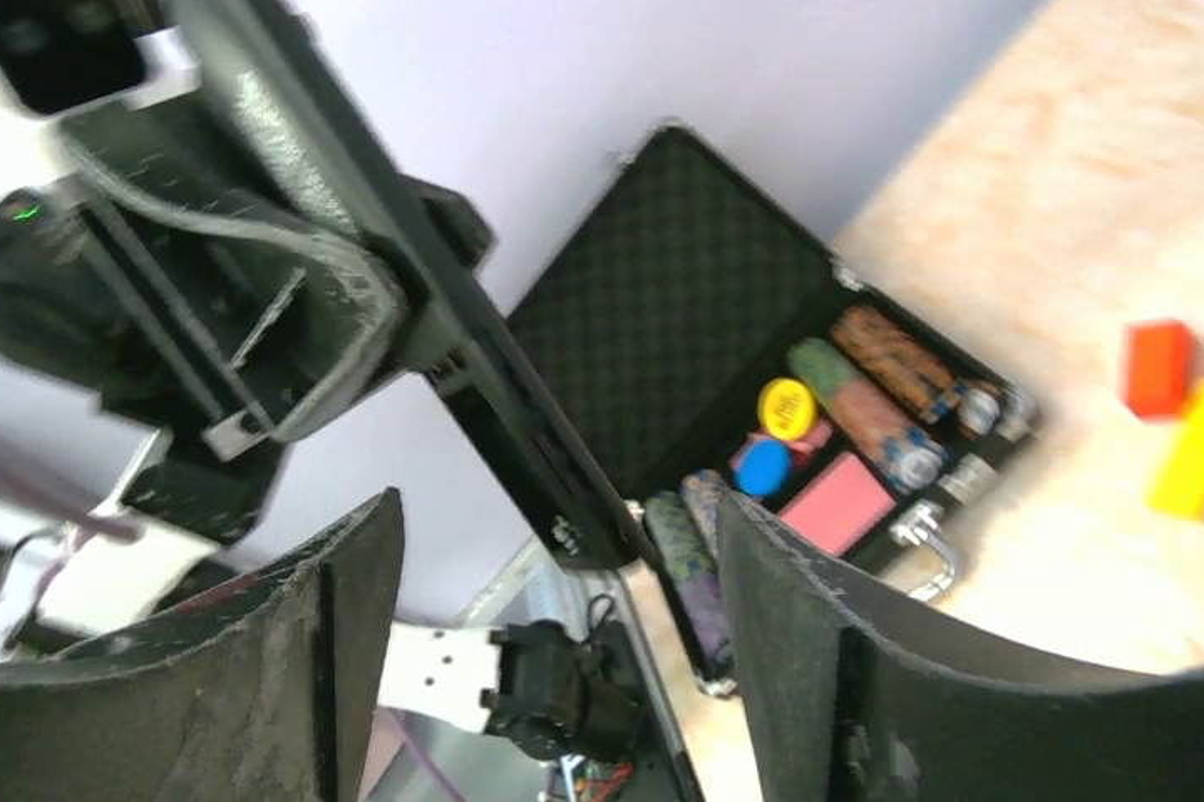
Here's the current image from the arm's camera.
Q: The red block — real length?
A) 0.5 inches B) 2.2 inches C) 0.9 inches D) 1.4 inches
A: B
